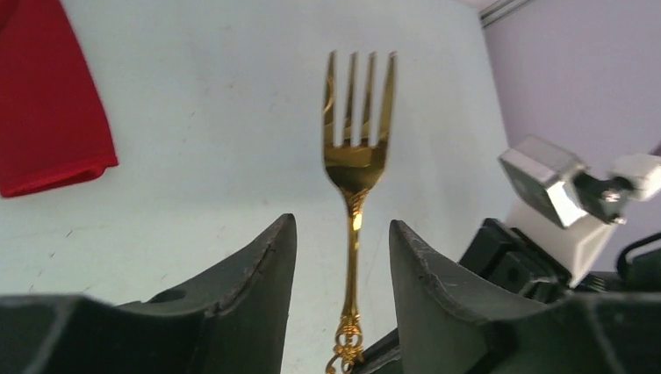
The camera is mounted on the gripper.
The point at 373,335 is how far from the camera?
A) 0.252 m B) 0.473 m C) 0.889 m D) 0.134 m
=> B
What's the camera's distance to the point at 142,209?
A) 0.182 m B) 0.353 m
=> B
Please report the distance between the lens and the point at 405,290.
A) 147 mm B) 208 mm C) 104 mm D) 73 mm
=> C
